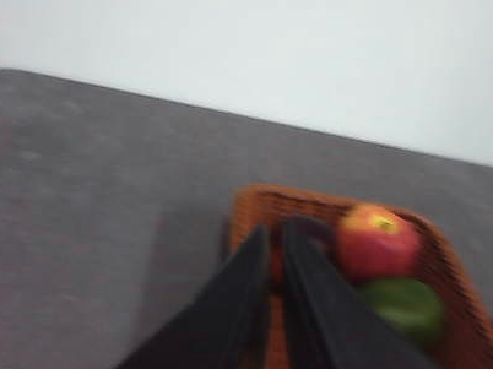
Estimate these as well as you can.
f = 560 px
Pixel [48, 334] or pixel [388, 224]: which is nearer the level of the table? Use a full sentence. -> The one that's lower is pixel [48, 334].
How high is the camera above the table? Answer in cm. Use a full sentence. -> The lens's height over the table is 31.2 cm.
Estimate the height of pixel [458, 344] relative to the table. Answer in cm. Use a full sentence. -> Pixel [458, 344] is 4.1 cm above the table.
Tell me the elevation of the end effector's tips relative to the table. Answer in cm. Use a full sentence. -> To bring its tips level with the table, the hand must descend 24.2 cm.
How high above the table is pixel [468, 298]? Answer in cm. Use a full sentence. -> Pixel [468, 298] is 6.1 cm above the table.
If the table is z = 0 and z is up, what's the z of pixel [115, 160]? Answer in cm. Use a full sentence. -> Measured up from the table, pixel [115, 160] is at 0.0 cm.
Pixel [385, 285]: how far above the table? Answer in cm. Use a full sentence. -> Pixel [385, 285] is 6.0 cm above the table.
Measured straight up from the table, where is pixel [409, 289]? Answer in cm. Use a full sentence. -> Measured up from the table, pixel [409, 289] is at 6.2 cm.
